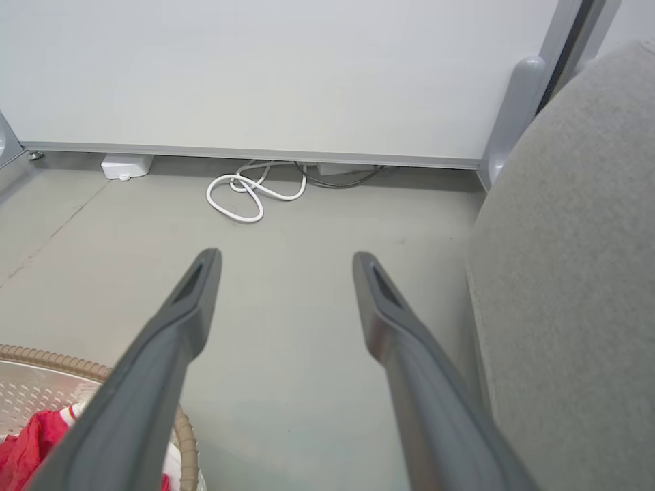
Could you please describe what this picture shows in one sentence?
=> Two grey gripper fingers reach over a pale floor, with a white panel and some cords ahead, a grey fabric-covered object on the right, and a basket holding red and white cloth at the lower left.
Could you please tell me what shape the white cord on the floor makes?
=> Loose, uneven loops
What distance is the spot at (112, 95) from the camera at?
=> 54.5 cm
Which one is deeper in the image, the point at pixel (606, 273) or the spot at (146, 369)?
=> the point at pixel (606, 273)
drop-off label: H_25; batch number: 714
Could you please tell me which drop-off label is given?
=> H_25
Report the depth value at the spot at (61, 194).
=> 62.6 cm
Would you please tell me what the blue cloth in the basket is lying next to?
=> The cloth is red, not blue; it's next to white material.
